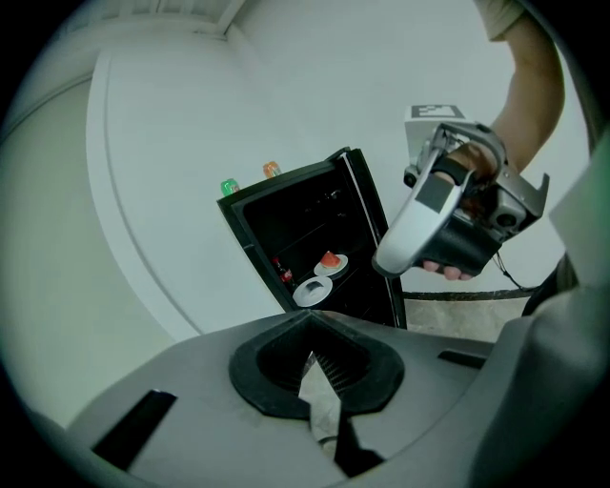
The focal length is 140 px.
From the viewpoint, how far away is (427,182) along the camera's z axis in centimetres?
7.5

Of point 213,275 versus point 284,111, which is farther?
point 284,111

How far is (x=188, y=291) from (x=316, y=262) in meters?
0.559

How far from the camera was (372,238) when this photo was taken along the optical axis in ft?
1.609

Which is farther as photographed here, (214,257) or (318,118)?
(318,118)

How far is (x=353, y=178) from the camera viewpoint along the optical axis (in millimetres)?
421

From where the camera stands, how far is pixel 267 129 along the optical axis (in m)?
0.730

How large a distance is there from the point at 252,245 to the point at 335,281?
1.118ft

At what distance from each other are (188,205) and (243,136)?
1.538 ft

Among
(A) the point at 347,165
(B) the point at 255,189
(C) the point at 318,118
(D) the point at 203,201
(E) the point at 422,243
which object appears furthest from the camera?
(C) the point at 318,118

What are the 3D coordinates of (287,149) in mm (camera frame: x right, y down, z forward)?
(-130, -593, 817)

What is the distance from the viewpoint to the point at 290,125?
29.16 inches

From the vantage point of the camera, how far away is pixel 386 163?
0.604 meters

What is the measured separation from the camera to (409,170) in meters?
0.137

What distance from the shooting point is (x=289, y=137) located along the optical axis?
0.782 metres

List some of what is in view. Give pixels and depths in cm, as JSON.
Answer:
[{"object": "red-food plate", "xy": [330, 264], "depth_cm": 56.3}, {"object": "dark-piece plate", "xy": [313, 291], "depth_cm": 46.6}]

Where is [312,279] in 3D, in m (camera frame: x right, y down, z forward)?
(0.017, 0.146, 0.549)
